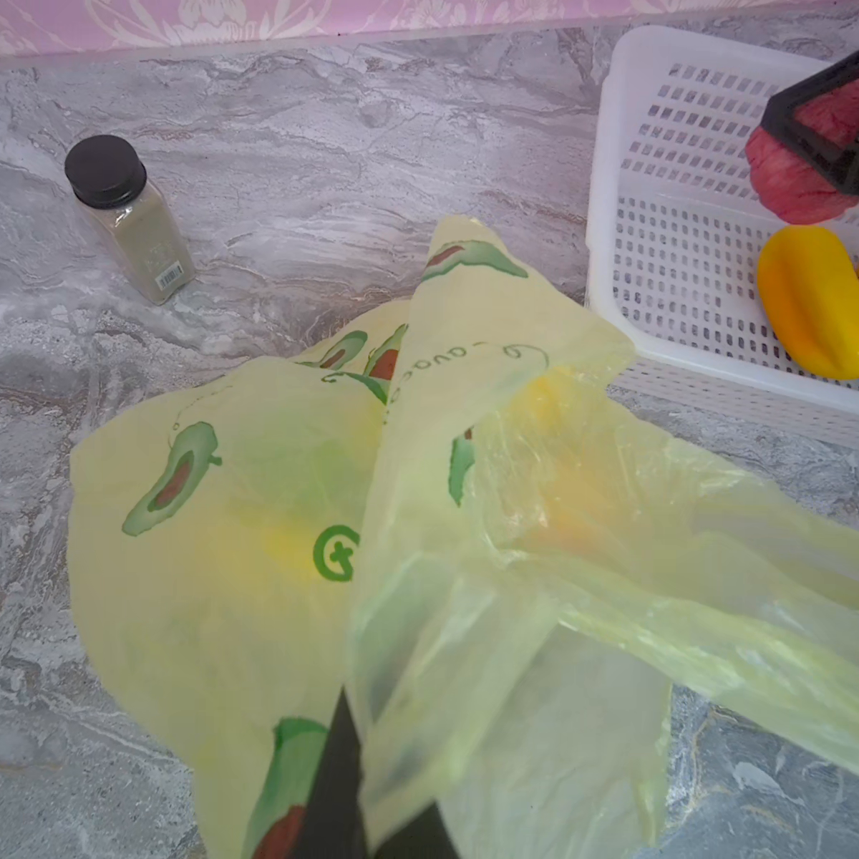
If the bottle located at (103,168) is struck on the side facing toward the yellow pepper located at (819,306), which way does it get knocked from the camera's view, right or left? left
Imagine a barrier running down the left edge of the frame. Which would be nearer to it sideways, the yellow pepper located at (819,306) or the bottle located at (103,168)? the bottle
